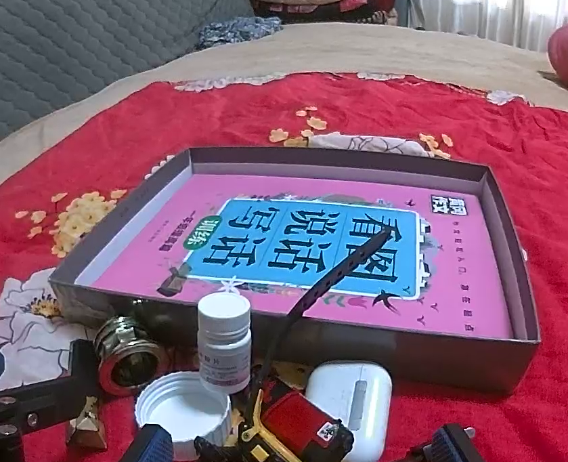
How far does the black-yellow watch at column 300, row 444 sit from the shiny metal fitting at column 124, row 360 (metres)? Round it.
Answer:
Roughly 0.11 meters in a straight line.
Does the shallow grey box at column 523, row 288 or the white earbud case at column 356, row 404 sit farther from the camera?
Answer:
I think the shallow grey box.
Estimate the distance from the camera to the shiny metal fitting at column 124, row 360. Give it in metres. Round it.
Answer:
Roughly 0.21 meters from the viewpoint.
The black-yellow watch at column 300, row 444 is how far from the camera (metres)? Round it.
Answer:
0.16 meters.
